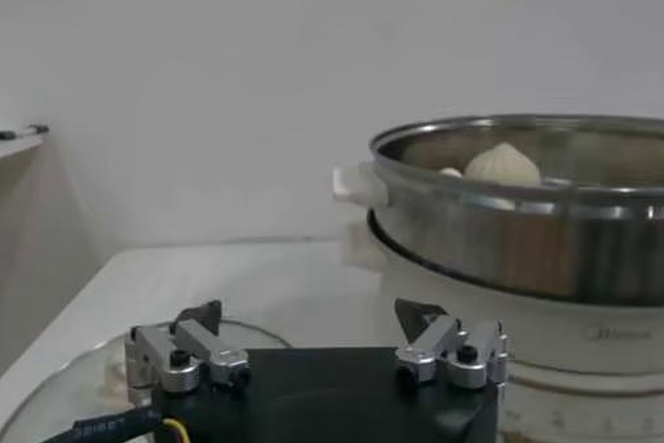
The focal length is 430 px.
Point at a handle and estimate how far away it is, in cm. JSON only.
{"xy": [360, 189], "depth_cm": 35.9}
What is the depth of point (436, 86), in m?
0.65
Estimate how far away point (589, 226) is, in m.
0.25
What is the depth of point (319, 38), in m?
0.64
